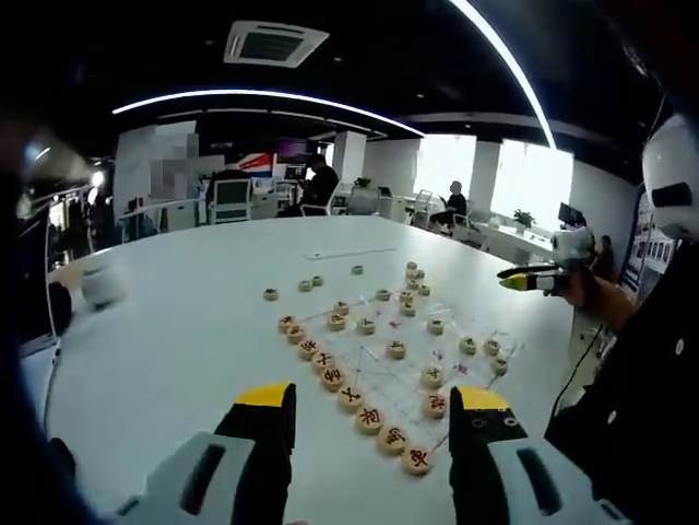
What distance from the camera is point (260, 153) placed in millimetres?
4801

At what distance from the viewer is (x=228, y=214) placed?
2.24 metres

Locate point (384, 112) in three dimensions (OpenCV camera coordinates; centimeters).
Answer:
(39.0, -358.0, 387.1)

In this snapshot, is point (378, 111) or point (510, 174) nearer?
point (510, 174)

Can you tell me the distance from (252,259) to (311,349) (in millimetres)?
365

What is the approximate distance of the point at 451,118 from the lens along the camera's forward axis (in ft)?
10.98

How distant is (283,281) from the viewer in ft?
1.43

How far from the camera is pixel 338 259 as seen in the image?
581 millimetres

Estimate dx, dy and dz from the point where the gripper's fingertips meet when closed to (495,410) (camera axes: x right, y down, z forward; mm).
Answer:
(58, 5, -47)

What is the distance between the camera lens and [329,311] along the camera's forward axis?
0.36 metres

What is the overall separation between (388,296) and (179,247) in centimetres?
66.2

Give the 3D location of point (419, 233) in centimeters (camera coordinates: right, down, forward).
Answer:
(24.7, -22.6, 102.8)

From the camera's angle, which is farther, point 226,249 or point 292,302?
point 226,249

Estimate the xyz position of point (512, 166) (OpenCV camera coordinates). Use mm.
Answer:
(2830, -2237, 3384)

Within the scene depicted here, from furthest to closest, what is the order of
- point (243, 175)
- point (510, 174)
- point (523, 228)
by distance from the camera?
point (510, 174), point (523, 228), point (243, 175)

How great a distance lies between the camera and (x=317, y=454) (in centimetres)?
15.1

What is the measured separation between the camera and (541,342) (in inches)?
12.68

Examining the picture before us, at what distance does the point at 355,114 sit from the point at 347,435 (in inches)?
223.49

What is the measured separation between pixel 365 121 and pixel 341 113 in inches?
28.44

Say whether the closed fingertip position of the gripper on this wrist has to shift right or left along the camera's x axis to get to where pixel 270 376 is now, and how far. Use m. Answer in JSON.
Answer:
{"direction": "left", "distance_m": 0.102}

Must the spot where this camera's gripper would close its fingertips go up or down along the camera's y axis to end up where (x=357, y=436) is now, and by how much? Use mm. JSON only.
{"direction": "down", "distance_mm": 87}

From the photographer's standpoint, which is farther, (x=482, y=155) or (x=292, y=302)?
(x=482, y=155)

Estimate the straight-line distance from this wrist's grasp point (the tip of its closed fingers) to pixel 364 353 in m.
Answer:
0.16

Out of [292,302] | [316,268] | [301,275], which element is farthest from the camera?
[316,268]

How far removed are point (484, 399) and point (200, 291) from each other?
453 millimetres

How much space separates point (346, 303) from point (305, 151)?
311.8cm

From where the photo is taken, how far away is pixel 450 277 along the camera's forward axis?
56.3 cm
